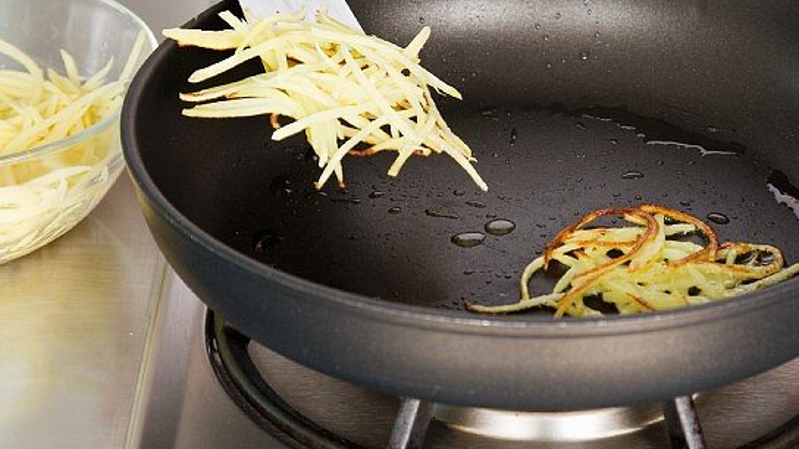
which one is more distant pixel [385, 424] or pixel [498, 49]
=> Pixel [498, 49]
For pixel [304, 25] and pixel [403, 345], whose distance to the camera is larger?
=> Pixel [304, 25]
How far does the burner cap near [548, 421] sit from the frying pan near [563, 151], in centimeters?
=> 15.3 centimetres
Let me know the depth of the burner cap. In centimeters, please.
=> 86.3 centimetres
